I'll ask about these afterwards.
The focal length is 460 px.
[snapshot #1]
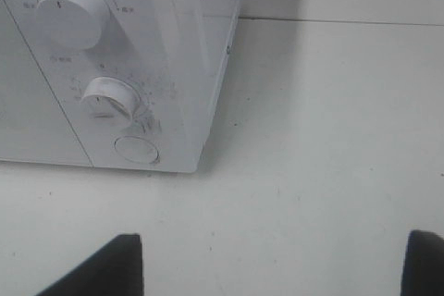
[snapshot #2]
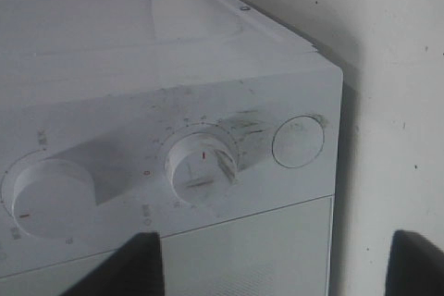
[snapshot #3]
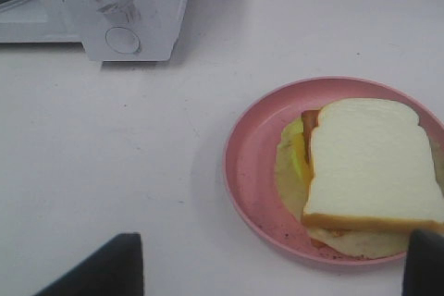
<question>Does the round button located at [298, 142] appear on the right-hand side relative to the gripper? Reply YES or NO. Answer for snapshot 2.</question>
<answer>YES.</answer>
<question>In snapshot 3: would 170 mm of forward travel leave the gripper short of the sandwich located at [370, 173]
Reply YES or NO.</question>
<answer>YES.</answer>
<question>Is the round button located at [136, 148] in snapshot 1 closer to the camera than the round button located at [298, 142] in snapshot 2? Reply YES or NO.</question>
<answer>NO.</answer>
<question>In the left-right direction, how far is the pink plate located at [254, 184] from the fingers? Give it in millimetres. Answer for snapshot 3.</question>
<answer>12 mm left.</answer>
